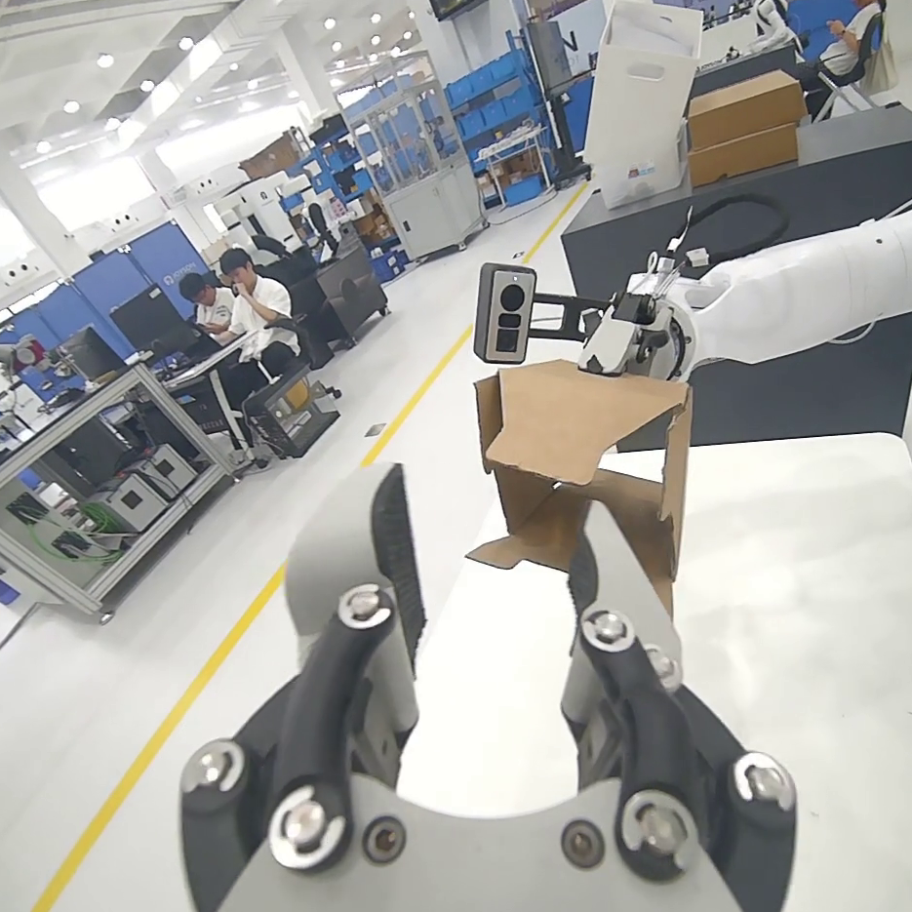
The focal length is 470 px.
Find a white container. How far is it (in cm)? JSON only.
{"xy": [645, 113], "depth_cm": 94.6}
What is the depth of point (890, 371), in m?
1.08
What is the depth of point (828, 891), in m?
0.34
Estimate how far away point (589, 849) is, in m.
0.06
